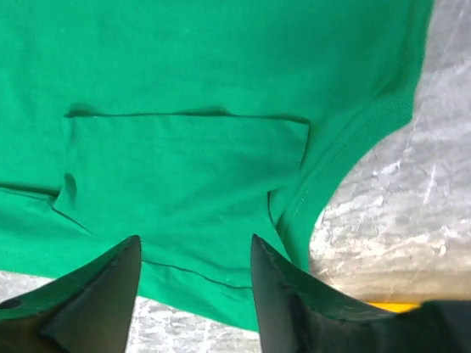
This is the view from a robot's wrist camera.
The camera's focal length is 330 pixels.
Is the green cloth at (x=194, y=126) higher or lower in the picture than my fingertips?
higher
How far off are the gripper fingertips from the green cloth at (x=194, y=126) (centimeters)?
10
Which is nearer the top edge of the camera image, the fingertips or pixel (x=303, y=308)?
the fingertips
